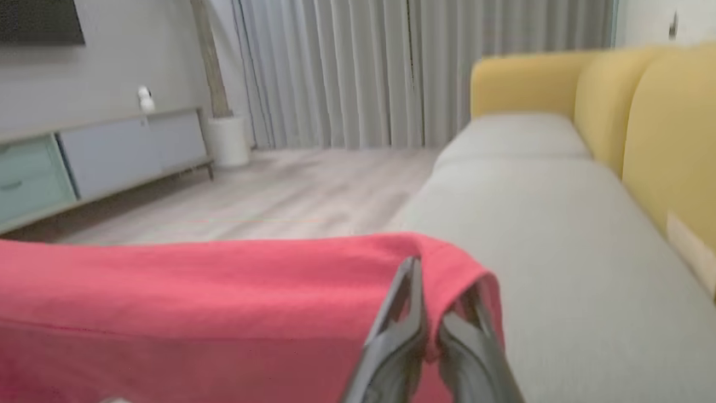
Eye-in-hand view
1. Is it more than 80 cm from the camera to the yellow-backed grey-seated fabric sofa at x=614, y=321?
No.
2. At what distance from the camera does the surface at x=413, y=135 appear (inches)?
About 143.9 in.
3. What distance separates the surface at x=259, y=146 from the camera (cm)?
About 422.5 cm.
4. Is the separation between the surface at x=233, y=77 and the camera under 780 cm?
Yes.
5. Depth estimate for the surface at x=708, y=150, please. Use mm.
About 620 mm.
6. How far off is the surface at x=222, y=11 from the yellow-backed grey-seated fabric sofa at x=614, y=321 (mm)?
About 4003 mm.
